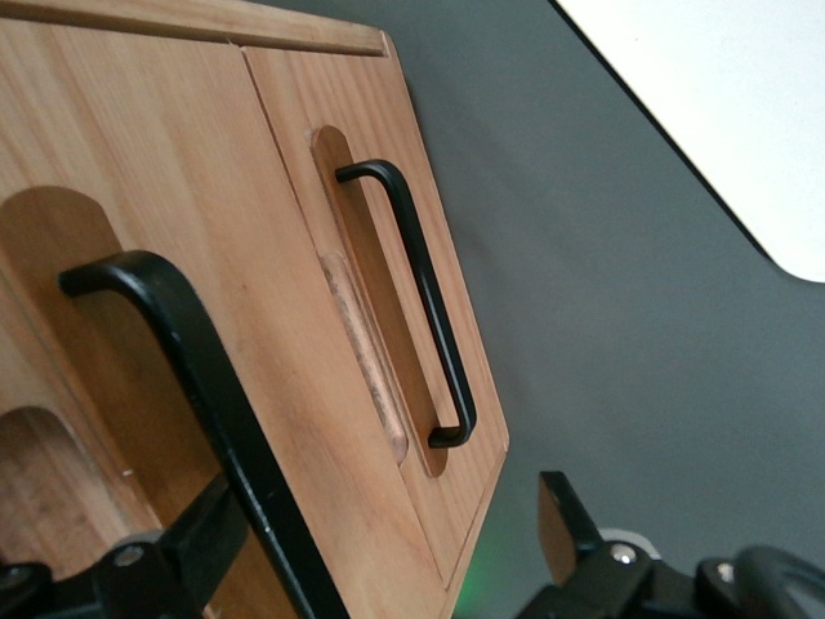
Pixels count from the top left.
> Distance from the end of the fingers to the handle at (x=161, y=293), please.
3.4 in.
